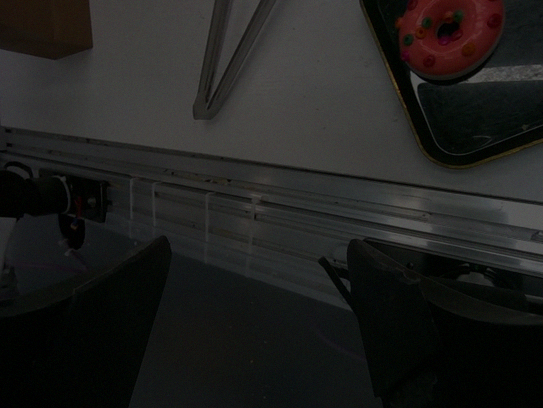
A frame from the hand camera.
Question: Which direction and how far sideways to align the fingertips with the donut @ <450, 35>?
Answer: 13.3 centimeters right

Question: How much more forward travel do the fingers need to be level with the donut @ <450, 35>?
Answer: Around 16.5 centimeters

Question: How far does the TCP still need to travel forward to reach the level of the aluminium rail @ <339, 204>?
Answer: Around 13.1 centimeters

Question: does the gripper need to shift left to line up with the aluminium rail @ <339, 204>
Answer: No

